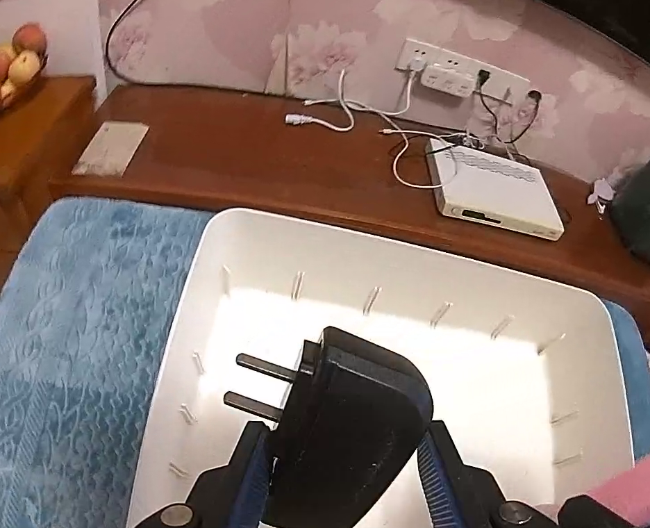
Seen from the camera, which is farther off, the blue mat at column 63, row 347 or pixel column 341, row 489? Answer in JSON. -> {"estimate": "blue mat at column 63, row 347"}
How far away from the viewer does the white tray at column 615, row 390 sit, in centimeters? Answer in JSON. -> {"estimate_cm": 25.4}
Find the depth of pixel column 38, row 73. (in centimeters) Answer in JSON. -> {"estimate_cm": 71.2}
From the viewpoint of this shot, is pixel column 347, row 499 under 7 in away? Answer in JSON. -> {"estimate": true}
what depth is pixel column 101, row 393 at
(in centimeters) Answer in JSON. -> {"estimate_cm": 26.6}
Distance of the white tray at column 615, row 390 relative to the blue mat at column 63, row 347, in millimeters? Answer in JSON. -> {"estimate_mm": 419}
